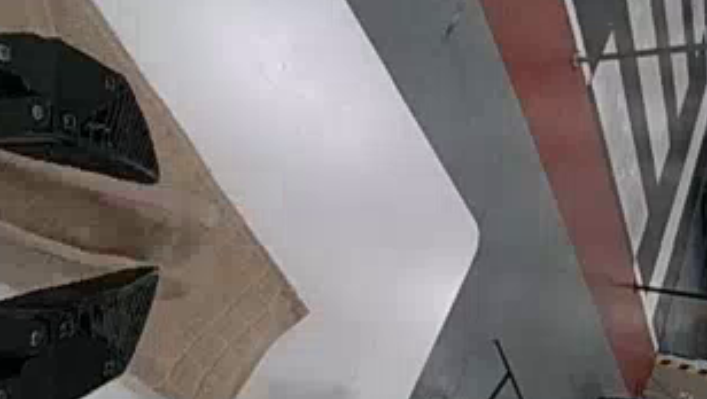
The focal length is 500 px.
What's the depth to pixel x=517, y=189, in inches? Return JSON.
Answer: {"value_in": 112.8}
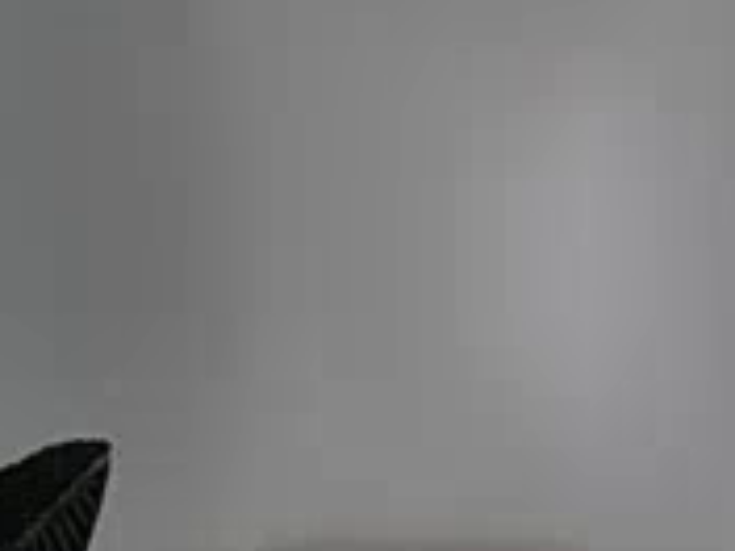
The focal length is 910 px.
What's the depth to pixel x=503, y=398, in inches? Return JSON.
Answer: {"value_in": 13.9}
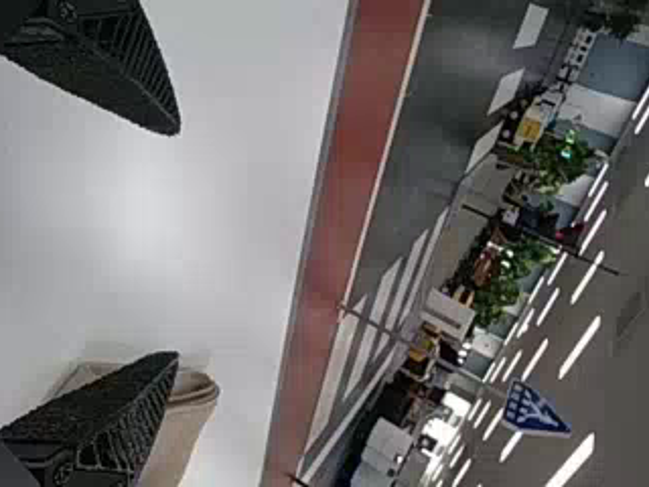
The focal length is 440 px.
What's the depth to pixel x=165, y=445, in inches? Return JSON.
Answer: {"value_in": 19.3}
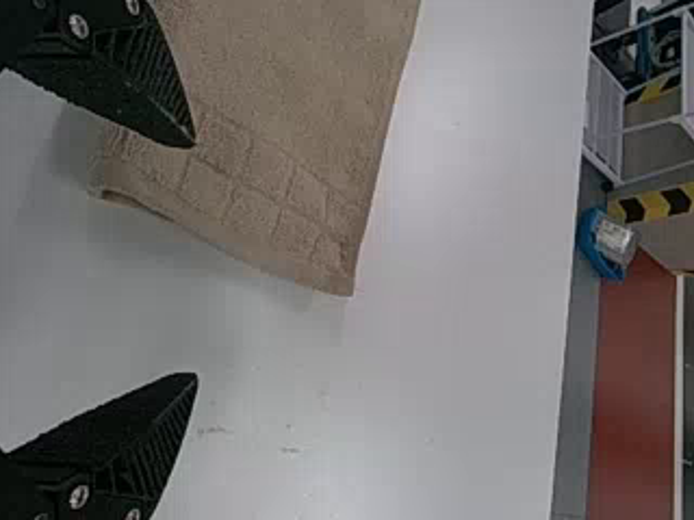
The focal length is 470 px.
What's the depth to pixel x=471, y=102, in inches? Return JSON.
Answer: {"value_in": 16.2}
